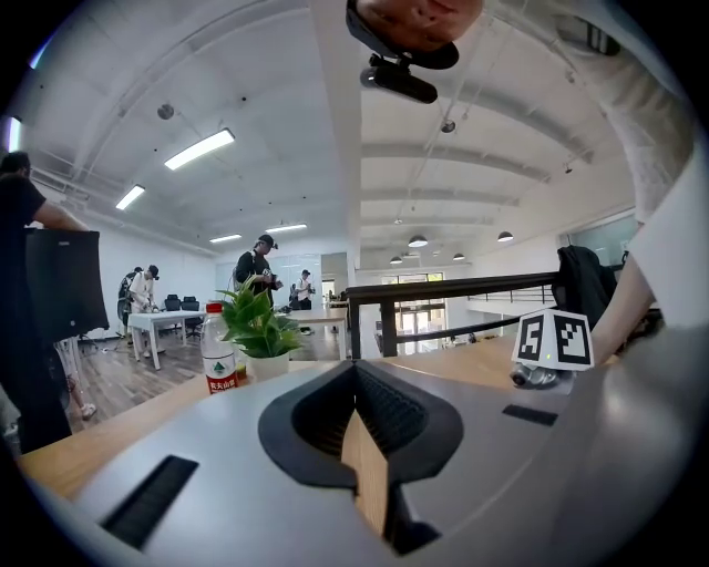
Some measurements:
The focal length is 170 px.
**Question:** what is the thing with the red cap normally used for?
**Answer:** holding drinking water

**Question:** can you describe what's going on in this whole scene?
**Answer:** it's a bright, white-walled indoor space with ceiling lights, desks and several people standing around, some wearing caps. up close there's a gripper over a wooden table holding a plant and a bottle. someone is leaning in from above, and a black railing runs behind the table.

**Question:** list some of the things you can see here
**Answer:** plant, bottle, railing, marker cube, tables, lights, people

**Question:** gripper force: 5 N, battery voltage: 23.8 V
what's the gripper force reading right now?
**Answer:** the gripper force is reading 5 N.

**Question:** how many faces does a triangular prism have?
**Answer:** five faces

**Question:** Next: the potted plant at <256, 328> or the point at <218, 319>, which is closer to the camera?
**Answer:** Looks like the point at <218, 319>.

